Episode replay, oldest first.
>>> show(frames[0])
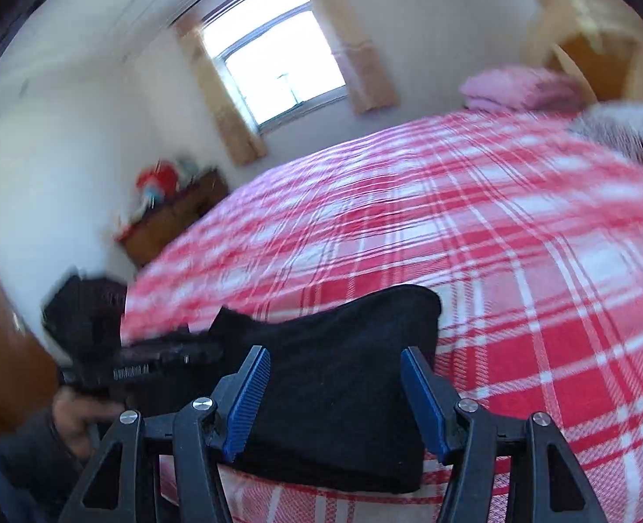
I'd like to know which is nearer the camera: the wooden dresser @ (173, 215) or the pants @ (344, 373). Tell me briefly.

It's the pants.

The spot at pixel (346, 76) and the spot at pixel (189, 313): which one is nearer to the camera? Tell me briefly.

It looks like the spot at pixel (189, 313) is nearer.

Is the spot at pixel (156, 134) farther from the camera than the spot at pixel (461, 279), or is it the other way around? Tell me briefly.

The spot at pixel (156, 134), it's more distant.

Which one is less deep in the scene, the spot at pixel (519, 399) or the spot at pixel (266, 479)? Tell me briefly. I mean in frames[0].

The spot at pixel (519, 399), I think.

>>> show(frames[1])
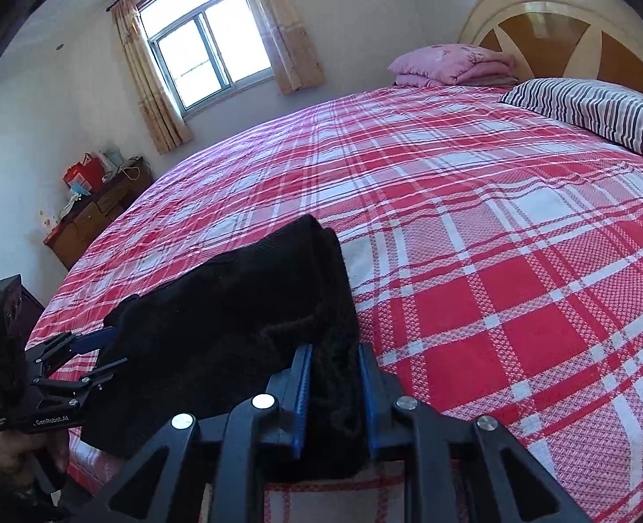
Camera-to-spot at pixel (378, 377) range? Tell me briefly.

8.1 cm, roughly.

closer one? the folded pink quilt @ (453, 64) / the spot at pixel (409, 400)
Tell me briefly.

Going with the spot at pixel (409, 400).

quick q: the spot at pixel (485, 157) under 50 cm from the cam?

Yes.

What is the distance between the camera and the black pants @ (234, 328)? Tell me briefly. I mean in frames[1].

13.4 cm, roughly.

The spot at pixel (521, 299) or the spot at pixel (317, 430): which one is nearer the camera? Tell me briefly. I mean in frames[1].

Looks like the spot at pixel (317, 430).

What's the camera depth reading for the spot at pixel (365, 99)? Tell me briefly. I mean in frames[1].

Somewhere near 96.5 cm.

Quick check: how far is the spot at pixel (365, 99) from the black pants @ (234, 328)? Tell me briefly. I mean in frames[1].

The distance is about 111.8 cm.

